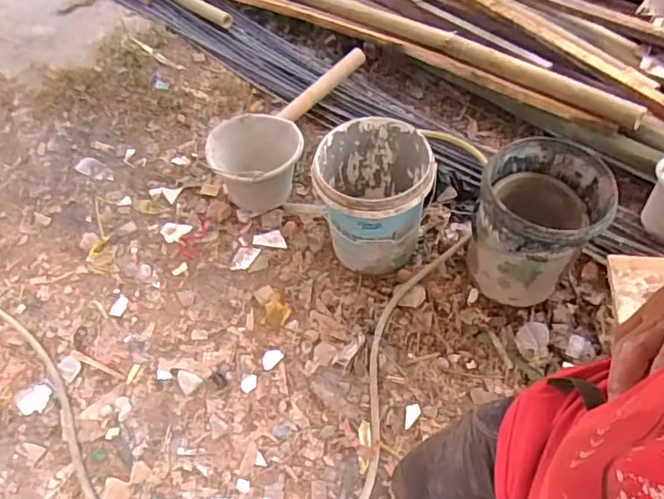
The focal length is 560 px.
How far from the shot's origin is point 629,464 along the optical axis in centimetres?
30.8

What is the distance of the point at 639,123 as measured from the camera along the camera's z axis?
5.484 feet

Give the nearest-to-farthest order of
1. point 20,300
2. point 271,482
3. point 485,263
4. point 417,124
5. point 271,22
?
1. point 271,482
2. point 485,263
3. point 20,300
4. point 417,124
5. point 271,22

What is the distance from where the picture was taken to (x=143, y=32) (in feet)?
7.274

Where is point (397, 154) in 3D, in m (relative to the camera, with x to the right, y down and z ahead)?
(0.185, -0.267, 1.572)

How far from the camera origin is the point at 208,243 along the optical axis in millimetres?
1708

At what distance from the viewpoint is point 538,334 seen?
147.6cm

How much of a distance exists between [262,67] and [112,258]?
90.9 cm

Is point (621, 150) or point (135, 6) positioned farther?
point (135, 6)

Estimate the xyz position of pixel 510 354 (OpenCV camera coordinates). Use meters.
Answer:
(0.466, 0.273, 1.458)

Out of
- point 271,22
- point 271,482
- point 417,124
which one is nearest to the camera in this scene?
point 271,482

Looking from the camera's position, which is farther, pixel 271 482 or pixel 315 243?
pixel 315 243

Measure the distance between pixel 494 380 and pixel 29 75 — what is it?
2017 millimetres

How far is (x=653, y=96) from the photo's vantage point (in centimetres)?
169.1

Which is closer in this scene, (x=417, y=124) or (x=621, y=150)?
(x=621, y=150)

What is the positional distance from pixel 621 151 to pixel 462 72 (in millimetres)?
560

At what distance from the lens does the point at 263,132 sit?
5.856 ft

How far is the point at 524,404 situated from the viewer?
0.560 meters

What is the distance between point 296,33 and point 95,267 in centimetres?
117.7

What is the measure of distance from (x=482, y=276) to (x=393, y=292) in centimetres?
24.7

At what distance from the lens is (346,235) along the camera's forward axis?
1.486m

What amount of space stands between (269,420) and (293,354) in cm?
18.3

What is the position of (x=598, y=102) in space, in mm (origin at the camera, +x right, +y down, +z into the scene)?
(807, -445, 1702)
